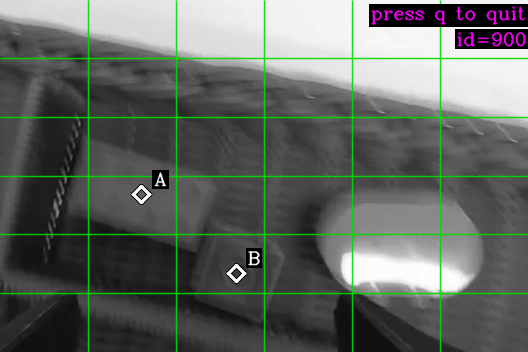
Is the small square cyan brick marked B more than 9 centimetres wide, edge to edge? No
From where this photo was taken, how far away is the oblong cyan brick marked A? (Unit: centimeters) 24.4 centimetres
